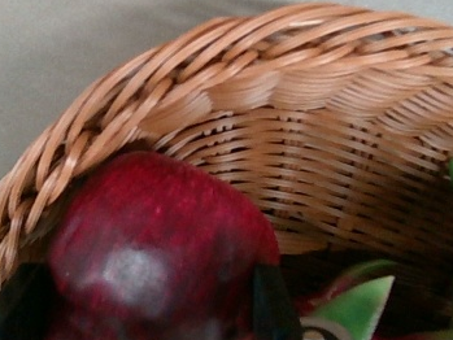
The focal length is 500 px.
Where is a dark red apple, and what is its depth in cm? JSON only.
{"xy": [149, 258], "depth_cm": 12.6}
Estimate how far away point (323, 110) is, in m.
0.20
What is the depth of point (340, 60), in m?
0.14
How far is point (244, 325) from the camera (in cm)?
13.6
